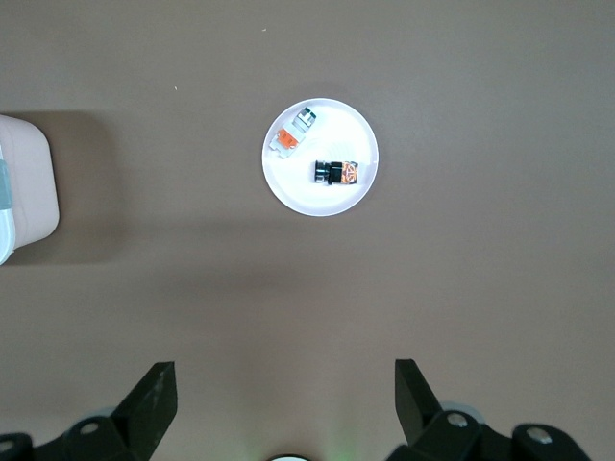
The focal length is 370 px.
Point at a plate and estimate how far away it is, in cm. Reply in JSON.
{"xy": [340, 136], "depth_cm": 59.5}
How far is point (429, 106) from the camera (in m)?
0.586
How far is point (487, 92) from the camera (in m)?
0.579
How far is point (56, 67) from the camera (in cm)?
59.4
